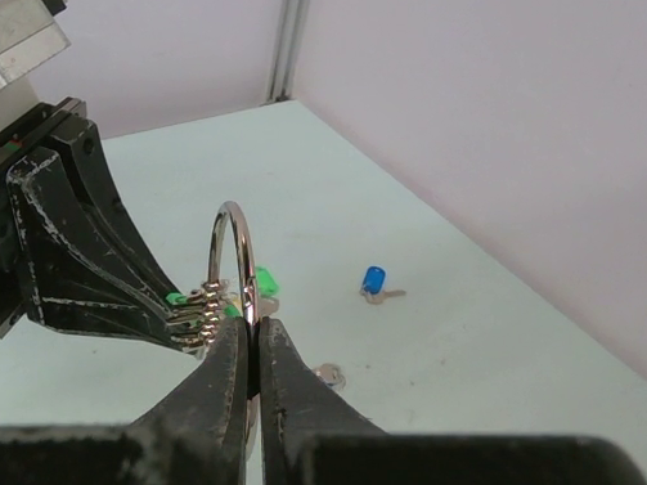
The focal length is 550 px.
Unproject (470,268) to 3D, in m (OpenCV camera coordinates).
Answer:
(0.183, 0.034, 0.728)

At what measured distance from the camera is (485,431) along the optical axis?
1.778 feet

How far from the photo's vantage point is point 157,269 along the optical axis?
265 mm

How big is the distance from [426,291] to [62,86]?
565 mm

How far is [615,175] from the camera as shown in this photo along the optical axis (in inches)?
24.53

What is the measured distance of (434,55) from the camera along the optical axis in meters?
0.749

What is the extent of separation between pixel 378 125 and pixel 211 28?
0.296 m

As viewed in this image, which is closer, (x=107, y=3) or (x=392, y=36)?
(x=107, y=3)

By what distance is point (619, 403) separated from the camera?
616 millimetres

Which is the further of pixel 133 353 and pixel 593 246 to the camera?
pixel 593 246

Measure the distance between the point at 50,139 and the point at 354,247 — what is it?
51.1cm

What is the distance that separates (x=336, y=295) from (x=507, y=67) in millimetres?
332

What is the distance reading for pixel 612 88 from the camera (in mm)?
602

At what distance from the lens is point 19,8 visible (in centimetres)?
18.3

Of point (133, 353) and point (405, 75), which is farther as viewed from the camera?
point (405, 75)

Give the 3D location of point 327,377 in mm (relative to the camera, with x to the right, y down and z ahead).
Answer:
(2, 134, 549)

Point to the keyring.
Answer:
(216, 251)

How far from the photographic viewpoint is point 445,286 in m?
0.693
